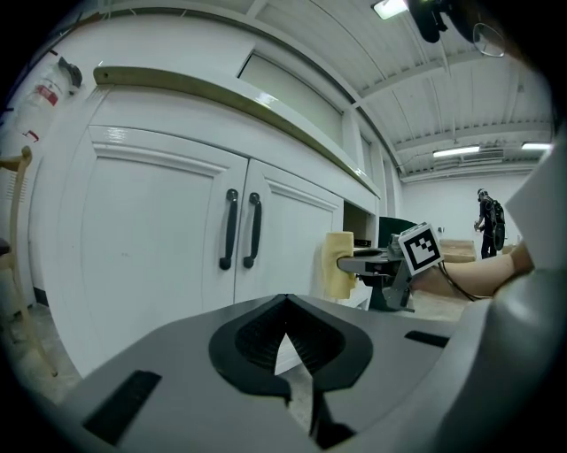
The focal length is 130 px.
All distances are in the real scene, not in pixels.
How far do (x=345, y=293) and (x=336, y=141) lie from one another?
1929 mm

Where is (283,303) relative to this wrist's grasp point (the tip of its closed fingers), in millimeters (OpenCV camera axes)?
(-9, 6, -14)

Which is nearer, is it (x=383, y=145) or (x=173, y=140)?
(x=173, y=140)

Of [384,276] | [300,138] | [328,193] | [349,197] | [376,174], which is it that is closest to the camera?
[384,276]

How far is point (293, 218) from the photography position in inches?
10.70

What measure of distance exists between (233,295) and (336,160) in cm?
41.2

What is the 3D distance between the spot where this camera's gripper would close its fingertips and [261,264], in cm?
12.7

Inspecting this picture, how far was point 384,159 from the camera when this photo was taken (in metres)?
2.819

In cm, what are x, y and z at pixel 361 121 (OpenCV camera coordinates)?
(145.1, -198.0, 190.2)

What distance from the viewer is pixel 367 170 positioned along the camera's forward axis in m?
2.080

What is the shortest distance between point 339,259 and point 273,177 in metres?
0.214

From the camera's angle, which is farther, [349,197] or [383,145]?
[383,145]

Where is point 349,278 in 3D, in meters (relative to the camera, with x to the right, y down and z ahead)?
(0.142, 0.111, 0.264)

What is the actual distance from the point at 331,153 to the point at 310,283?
1.115ft

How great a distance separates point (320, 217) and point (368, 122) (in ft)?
10.309

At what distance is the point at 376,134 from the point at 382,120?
1.089 ft

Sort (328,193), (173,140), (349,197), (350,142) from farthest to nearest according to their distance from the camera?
(350,142), (349,197), (328,193), (173,140)

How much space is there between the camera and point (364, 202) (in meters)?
0.476

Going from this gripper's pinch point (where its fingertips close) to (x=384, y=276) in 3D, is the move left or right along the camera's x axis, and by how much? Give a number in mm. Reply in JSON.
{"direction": "right", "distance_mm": 190}

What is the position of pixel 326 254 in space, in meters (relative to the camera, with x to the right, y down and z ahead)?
(0.095, 0.061, 0.290)

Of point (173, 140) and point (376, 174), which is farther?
point (376, 174)

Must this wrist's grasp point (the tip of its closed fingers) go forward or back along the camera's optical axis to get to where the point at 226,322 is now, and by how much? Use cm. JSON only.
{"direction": "back", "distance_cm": 4.7}

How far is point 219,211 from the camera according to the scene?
188 mm

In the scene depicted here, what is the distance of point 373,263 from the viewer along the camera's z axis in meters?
0.215

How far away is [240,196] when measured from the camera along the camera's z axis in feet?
0.677

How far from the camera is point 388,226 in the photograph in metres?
0.703

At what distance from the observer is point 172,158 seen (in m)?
0.144
